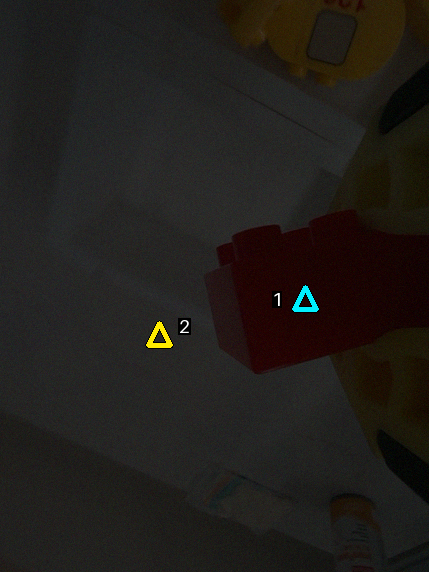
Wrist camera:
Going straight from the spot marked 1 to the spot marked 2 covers 0.275 m.
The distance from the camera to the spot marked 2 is 0.325 m.
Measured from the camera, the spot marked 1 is 0.062 m away.
